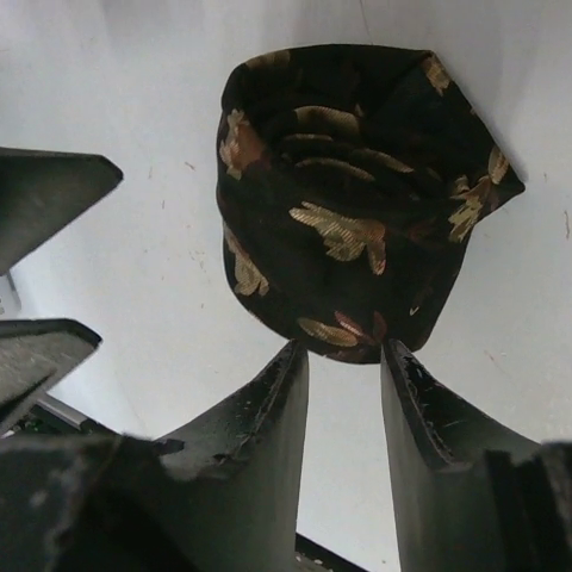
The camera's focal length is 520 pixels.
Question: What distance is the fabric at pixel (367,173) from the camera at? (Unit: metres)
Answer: 0.152 m

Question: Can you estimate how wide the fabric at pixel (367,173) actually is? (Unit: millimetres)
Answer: 95 mm

